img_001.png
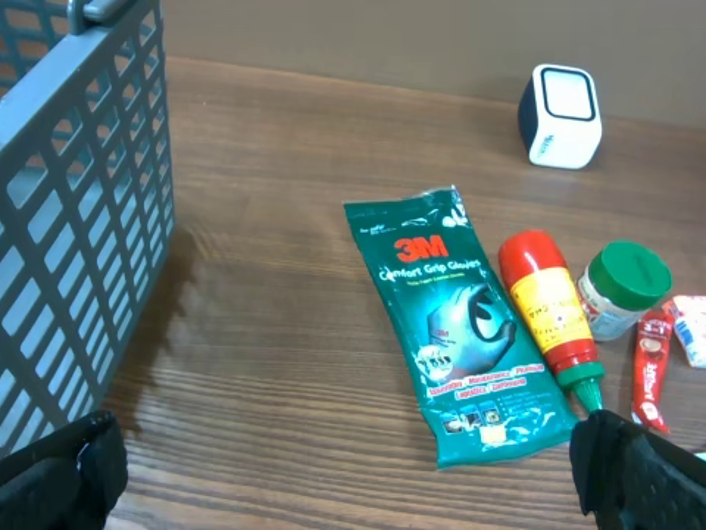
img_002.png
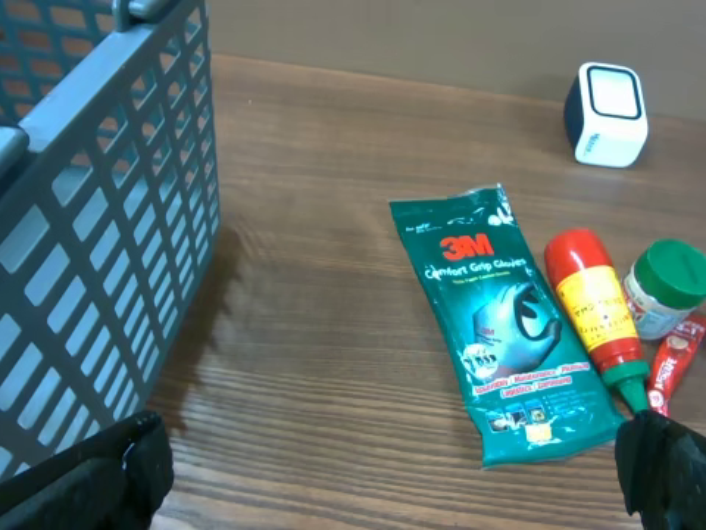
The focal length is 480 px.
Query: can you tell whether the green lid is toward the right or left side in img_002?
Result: right
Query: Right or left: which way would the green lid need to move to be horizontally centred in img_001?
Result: left
